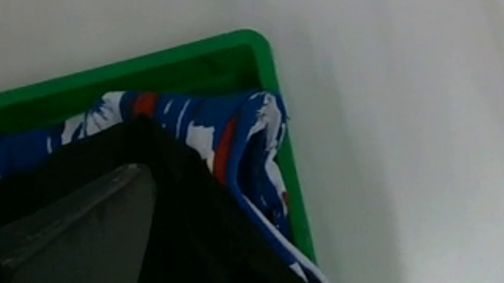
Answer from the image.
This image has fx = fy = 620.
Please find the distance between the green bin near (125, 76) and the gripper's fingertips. 0.329 meters
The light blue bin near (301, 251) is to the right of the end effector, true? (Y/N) I'd need a view that shows the light blue bin, and this one doesn't.
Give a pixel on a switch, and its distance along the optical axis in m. I don't see a switch.
